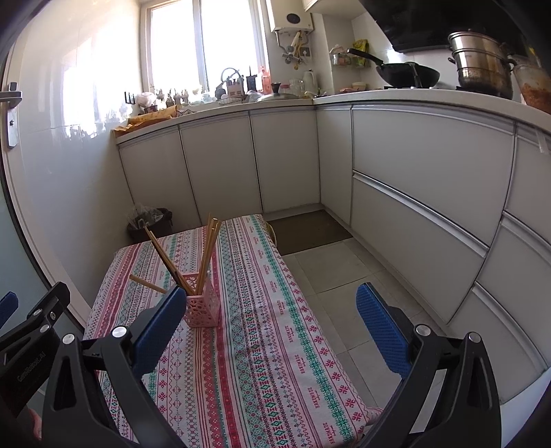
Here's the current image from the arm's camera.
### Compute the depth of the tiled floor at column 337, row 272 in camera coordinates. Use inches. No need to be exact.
37

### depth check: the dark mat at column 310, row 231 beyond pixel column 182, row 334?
yes

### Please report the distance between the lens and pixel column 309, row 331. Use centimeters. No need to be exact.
37

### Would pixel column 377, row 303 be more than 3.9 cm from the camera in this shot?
yes

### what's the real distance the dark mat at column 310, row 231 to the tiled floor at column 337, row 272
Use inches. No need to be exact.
15

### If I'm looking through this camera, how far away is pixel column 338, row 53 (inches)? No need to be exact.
41

